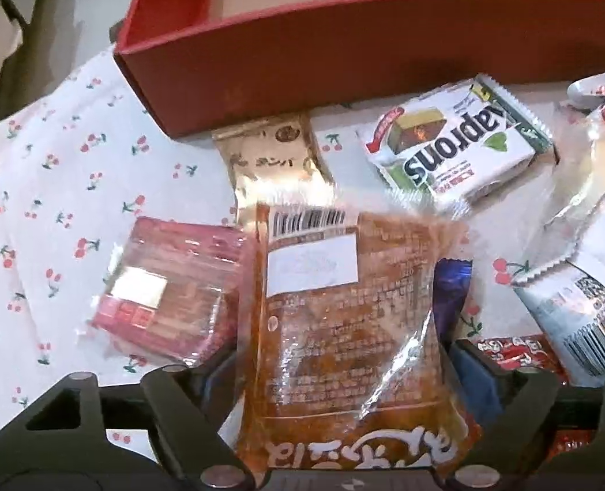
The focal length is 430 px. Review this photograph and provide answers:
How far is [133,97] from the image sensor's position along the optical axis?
0.257m

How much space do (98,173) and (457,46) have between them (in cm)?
21.0

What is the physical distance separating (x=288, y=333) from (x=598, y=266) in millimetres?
105

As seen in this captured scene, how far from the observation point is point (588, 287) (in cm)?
11.3

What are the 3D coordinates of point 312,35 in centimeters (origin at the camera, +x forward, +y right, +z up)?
(17.9, 0.3, 9.5)

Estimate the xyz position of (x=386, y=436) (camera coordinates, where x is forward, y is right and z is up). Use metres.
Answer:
(0.119, 0.024, -0.058)

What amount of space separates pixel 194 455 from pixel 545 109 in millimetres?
232

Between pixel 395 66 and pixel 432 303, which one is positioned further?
pixel 395 66

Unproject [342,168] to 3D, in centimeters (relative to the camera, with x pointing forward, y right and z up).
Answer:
(20.6, 1.9, 3.7)

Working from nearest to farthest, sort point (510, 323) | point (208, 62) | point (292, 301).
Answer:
point (292, 301) < point (510, 323) < point (208, 62)

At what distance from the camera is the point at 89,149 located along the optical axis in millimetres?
245

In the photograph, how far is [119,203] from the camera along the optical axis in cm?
22.2

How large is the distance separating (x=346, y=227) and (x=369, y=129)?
0.084 meters

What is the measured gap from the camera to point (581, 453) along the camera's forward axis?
0.181ft

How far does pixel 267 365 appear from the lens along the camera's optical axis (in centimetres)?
13.4

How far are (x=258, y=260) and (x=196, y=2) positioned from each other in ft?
0.776

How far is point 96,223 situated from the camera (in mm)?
219

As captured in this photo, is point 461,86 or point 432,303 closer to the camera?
point 432,303

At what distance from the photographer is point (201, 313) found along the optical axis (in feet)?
0.526

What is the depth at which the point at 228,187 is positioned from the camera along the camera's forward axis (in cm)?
21.3

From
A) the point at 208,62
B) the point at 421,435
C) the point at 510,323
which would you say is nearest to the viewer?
the point at 421,435

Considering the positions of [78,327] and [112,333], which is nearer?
[112,333]

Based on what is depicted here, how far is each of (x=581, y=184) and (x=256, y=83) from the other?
0.156m
